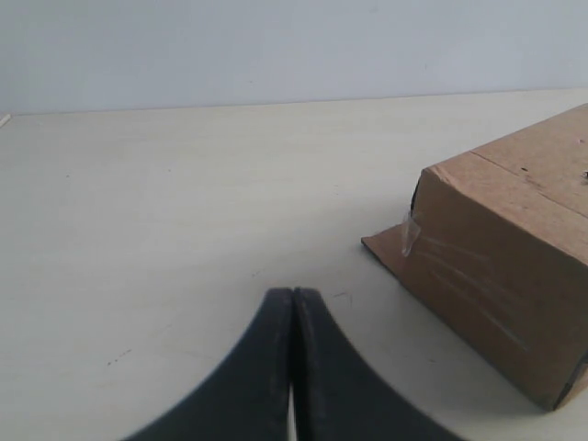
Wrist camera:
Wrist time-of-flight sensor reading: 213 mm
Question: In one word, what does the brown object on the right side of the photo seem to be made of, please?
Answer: Cardboard

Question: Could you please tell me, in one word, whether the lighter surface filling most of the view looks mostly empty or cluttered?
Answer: Empty

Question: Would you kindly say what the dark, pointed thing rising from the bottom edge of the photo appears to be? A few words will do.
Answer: Part of the gripper

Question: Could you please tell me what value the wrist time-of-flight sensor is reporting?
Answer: The wrist time-of-flight sensor is reporting 213 mm.

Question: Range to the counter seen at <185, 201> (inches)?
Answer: about 18 inches

